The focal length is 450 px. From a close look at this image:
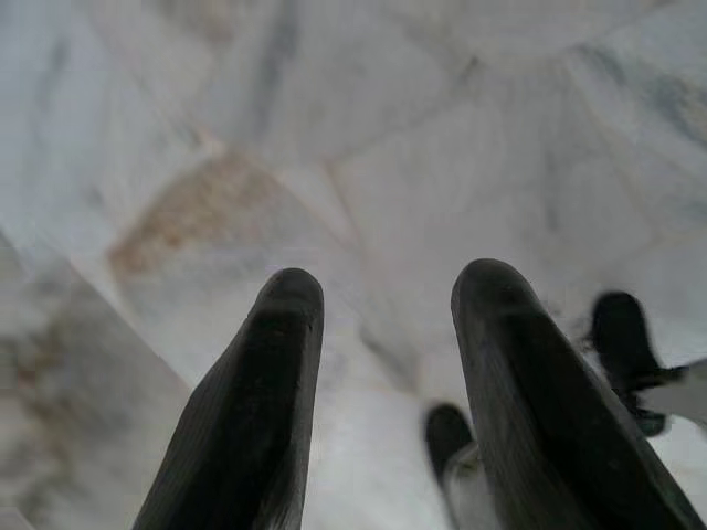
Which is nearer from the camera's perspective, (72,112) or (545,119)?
(545,119)

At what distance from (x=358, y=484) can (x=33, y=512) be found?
19.83 inches

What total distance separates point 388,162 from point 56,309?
0.555 meters

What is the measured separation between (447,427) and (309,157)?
436 mm

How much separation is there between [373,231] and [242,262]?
0.655 ft

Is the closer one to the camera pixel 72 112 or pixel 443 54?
pixel 443 54

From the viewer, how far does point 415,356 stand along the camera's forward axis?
2.092 ft

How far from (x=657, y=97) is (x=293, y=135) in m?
0.529

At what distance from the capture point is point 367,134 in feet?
2.185

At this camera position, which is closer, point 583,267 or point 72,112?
point 583,267

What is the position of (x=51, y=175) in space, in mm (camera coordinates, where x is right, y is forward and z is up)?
(-505, 732, 151)

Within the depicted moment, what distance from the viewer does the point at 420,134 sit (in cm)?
66.0

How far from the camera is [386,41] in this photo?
0.675m

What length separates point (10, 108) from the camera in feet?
2.594

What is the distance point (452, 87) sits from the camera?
0.662 meters

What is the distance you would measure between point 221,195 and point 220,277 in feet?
0.405

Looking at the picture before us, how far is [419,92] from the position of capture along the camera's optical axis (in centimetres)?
66.5

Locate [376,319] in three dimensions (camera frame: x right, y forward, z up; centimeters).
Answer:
(2.5, 64.5, -7.6)

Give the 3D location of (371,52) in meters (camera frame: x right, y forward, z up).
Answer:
(0.020, 0.675, 0.324)

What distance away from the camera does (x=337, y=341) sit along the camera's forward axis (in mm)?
646

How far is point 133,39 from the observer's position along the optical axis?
30.09 inches
